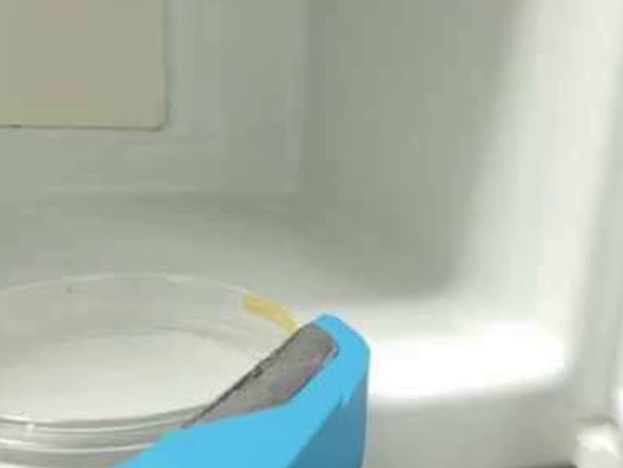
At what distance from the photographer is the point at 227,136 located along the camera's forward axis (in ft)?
1.453

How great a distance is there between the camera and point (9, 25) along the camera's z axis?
1.327 ft

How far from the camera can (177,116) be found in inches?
17.11

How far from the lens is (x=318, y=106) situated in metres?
0.418

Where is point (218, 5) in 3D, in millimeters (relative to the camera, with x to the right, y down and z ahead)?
(-51, -126, 421)

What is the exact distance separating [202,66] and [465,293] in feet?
0.767

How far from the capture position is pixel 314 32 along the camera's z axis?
41.8 centimetres

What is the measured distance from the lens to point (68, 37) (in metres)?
0.412

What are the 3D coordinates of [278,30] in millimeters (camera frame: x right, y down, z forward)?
(-19, -116, 430)

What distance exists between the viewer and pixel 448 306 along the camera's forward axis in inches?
9.98

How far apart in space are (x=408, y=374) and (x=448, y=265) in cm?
8.4

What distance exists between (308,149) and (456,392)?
0.260 m

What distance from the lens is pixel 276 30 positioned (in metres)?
0.430

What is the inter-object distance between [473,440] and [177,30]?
30.2cm

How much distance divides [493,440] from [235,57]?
292 millimetres

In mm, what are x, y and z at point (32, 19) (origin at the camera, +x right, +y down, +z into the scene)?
(-148, -114, 406)

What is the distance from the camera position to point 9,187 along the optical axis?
1.393 ft

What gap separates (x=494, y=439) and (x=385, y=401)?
3.5 cm
